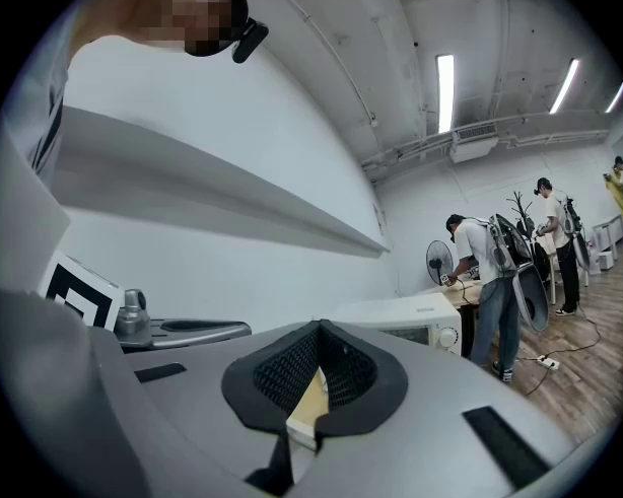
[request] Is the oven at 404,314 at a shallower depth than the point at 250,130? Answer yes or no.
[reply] Yes.
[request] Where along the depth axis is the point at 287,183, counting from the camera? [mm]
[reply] 575 millimeters.
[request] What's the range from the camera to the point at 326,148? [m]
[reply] 1.145 meters.
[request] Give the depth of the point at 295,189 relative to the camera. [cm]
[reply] 61.6 centimeters.
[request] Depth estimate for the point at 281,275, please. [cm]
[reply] 66.1 centimeters.
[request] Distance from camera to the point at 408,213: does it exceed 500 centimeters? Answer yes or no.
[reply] No.
